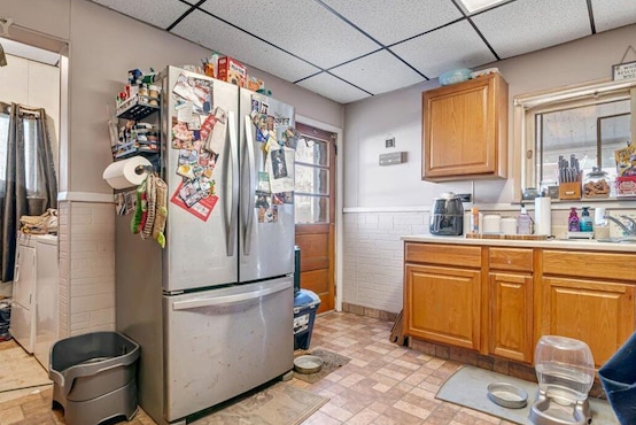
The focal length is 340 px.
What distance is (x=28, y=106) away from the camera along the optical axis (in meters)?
3.41

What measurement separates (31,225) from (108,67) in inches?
63.9

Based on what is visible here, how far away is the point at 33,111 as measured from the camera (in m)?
3.40

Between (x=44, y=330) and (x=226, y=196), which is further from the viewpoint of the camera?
(x=44, y=330)

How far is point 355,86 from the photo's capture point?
3.54m

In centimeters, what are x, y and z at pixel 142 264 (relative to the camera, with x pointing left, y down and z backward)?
(98, 30, -191)

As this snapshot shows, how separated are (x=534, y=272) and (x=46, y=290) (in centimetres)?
333

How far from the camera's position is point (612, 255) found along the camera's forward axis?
1980mm

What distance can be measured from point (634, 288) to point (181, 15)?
3244 mm

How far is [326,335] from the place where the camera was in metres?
3.15

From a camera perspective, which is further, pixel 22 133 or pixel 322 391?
pixel 22 133

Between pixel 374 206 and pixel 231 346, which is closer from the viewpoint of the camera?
pixel 231 346

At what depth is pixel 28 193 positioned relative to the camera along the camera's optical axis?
3.36 meters

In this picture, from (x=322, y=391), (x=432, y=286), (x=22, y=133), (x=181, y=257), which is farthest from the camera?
(x=22, y=133)

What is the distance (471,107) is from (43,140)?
4.05 meters

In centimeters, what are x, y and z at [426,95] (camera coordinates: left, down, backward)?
(-97, -103, -304)

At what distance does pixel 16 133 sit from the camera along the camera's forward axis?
3289 mm

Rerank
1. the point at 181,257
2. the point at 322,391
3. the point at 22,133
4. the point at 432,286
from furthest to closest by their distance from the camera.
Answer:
the point at 22,133 > the point at 432,286 > the point at 322,391 > the point at 181,257

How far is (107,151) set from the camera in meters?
2.20

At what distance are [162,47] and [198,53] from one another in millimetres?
286

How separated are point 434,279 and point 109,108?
8.50 feet

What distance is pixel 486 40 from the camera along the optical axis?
8.55 feet

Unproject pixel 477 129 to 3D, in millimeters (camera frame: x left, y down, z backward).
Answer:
(-1295, -674, -2774)
